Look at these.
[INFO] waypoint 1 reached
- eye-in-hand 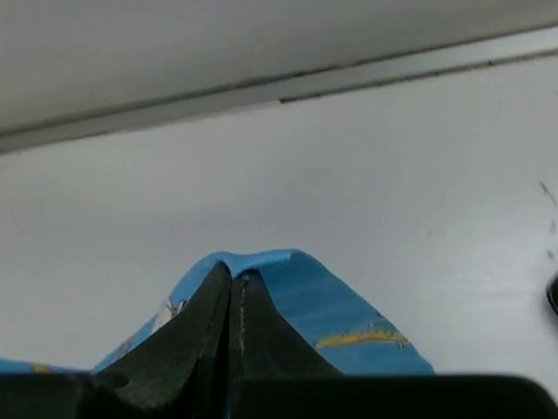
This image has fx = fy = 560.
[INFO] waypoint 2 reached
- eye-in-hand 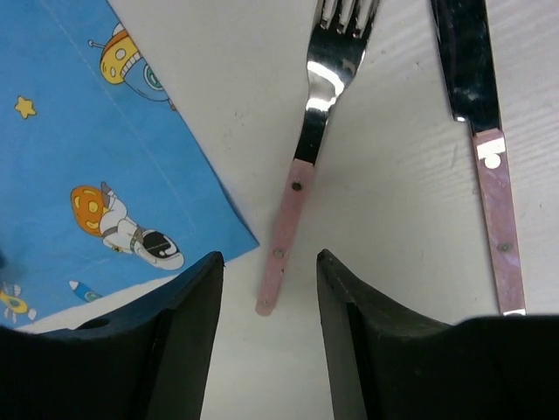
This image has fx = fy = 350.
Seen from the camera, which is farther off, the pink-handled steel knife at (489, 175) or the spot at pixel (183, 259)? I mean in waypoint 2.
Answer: the spot at pixel (183, 259)
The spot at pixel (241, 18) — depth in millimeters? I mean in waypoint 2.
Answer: 150 mm
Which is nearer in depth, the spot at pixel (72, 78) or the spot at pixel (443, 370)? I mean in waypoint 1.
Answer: the spot at pixel (443, 370)
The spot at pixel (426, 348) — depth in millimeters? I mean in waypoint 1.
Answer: 453 mm
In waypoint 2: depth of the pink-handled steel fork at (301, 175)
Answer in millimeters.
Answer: 179 mm
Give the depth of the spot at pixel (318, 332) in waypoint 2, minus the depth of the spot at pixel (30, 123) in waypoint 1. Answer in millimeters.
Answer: -461 mm
